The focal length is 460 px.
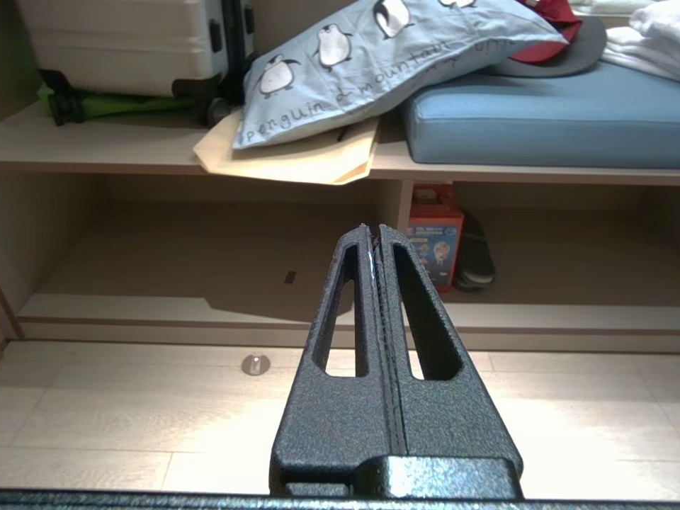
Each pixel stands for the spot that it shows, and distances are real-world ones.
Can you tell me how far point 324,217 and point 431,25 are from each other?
24.84 inches

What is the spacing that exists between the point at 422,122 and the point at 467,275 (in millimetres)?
410

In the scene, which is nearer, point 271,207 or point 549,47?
point 549,47

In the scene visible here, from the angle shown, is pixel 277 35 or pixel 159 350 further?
pixel 277 35

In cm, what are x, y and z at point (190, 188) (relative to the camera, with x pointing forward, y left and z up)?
(133.0, 42.8, 19.2)

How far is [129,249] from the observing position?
1.165m

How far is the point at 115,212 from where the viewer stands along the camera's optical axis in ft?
4.274

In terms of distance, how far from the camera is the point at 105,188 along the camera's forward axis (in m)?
1.299

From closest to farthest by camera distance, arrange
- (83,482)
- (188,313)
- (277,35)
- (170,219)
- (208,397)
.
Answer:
(83,482) → (208,397) → (188,313) → (277,35) → (170,219)

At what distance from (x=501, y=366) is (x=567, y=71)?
1.967ft

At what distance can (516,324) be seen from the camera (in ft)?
3.229

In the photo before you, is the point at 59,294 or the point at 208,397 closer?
the point at 208,397

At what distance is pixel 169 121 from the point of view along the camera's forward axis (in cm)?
90.1

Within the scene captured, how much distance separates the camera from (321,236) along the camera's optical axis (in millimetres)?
1227

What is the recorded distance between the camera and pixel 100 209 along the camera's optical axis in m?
1.279

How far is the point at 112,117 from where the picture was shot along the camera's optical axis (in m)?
0.918

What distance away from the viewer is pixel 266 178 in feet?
2.374

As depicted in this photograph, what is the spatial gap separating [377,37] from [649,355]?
89.1cm

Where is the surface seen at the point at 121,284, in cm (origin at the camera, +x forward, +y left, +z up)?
(106.0, 50.4, -6.7)

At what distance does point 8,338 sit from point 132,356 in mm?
292

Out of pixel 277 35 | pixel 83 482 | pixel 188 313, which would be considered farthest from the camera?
pixel 277 35

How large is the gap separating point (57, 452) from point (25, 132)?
0.589 m

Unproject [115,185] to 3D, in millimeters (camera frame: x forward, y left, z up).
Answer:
(1320, 643, 201)
